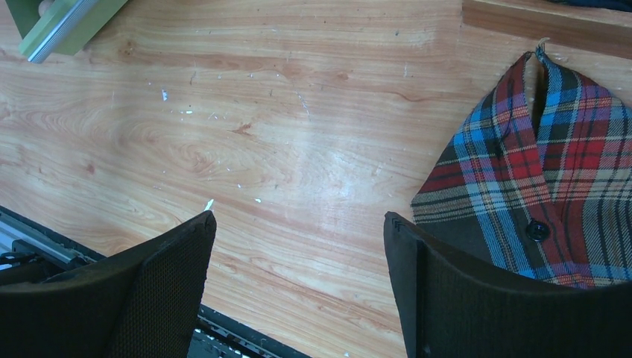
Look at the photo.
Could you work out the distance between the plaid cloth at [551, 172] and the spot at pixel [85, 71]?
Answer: 51.7 cm
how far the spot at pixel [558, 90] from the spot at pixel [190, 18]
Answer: 32.9 cm
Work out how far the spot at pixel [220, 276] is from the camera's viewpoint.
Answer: 34.6 cm
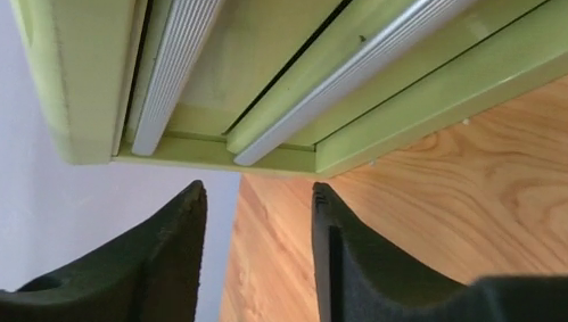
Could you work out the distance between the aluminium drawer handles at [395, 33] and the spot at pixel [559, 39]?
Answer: 5.5 cm
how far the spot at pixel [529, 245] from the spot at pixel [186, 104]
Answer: 16.1 cm
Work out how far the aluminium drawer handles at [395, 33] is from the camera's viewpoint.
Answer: 14.8 cm
